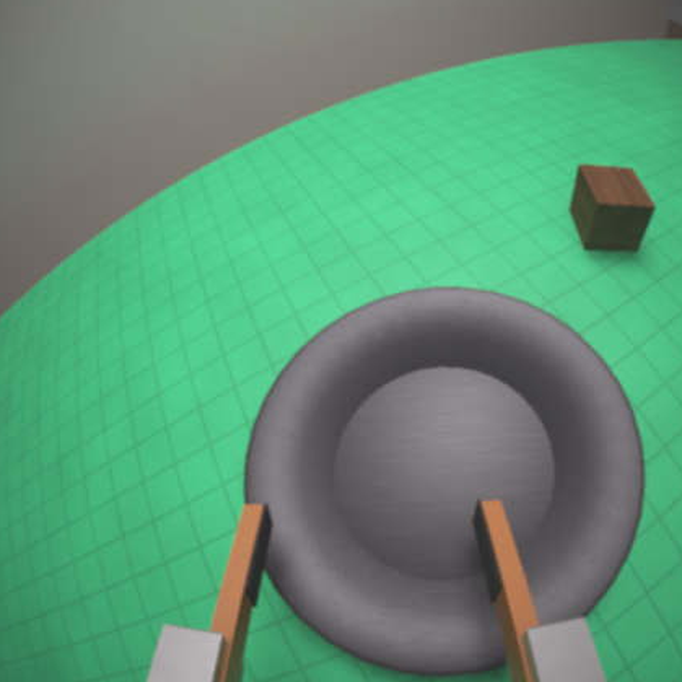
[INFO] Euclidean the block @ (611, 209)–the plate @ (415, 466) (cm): 16.9
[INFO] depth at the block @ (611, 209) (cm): 17.6
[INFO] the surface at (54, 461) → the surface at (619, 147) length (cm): 48.6
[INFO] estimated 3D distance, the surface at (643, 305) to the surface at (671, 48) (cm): 61.2
